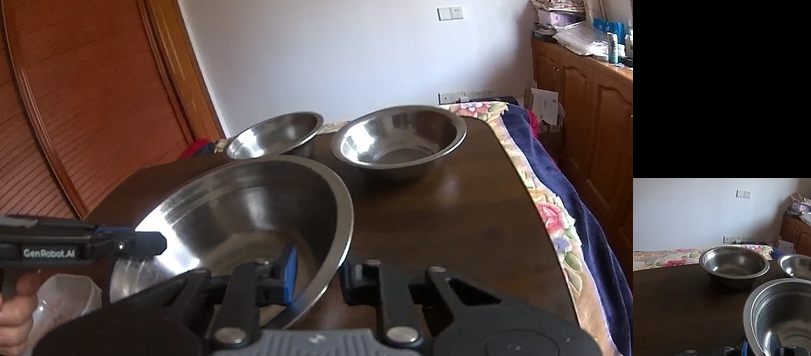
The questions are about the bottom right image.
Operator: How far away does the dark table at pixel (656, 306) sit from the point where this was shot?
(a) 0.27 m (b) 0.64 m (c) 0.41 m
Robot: a
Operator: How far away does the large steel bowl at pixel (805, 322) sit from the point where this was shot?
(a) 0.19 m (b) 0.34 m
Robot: a
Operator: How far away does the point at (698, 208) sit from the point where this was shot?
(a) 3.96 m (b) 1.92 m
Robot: b
